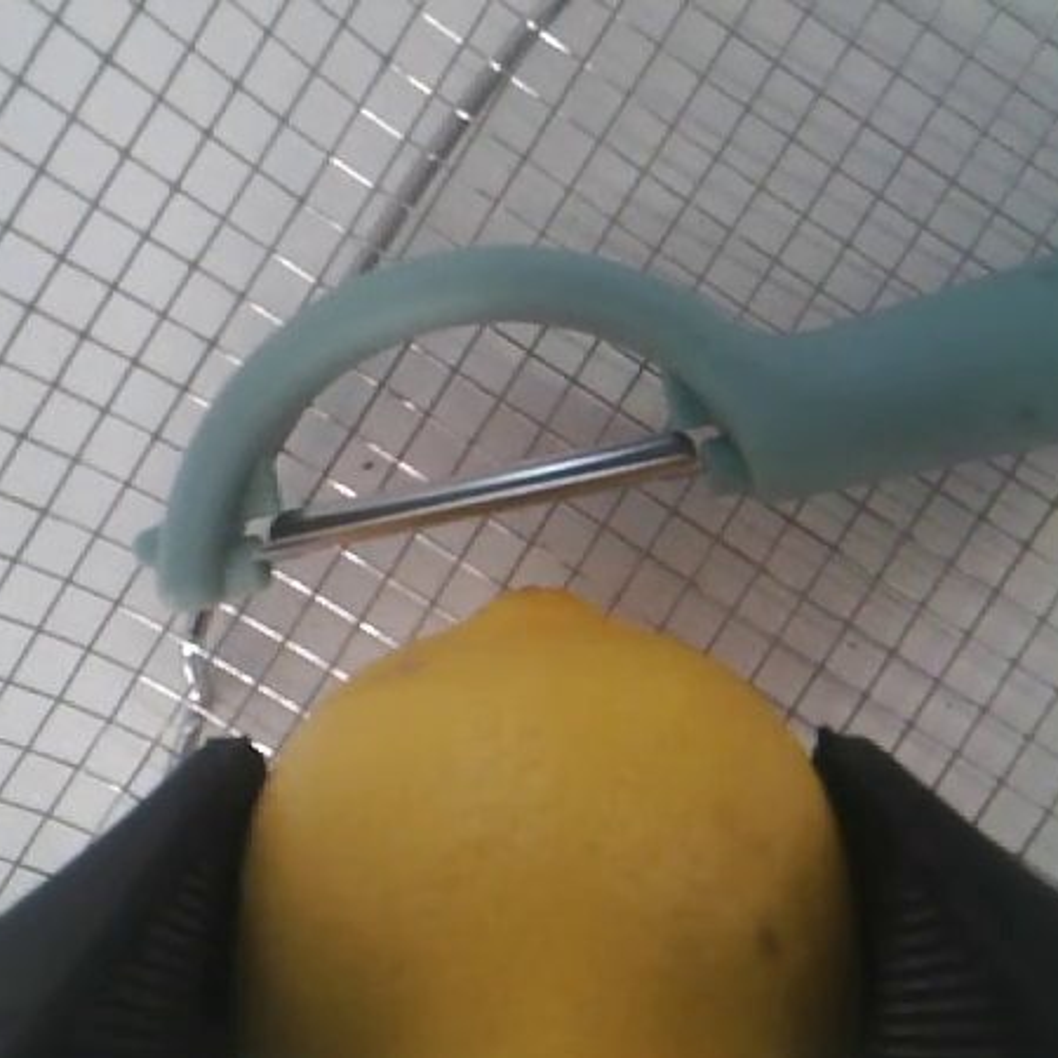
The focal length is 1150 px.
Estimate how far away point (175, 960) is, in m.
0.089
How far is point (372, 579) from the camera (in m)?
0.140
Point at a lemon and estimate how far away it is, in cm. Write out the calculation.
Position in the image: (544, 871)
Edges: (250, 859), (842, 859)
Size in pixels = 842 − 250 = 592 px
Real size ≈ 5.1 cm
Depth = focal length × real size / size in pixels = 1150 × 5.1 / 592 = 9.9 cm
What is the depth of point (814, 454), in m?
0.122
